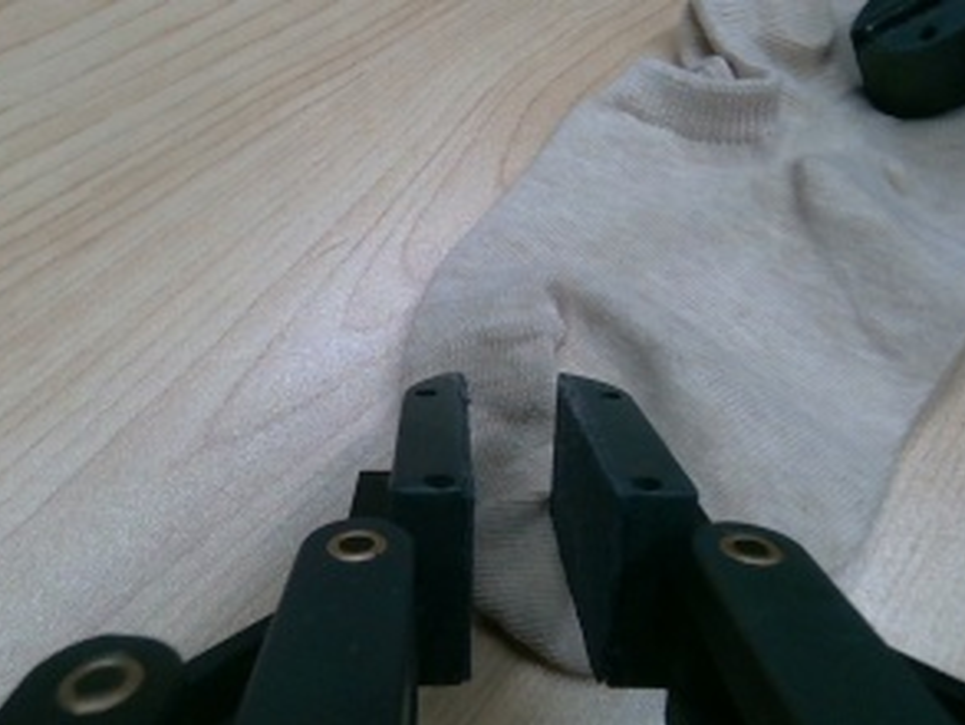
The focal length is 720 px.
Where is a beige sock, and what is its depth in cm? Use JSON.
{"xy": [736, 255], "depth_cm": 12.5}
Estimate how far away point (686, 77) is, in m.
0.140
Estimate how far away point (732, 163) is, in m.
0.138
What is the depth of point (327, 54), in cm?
15.9
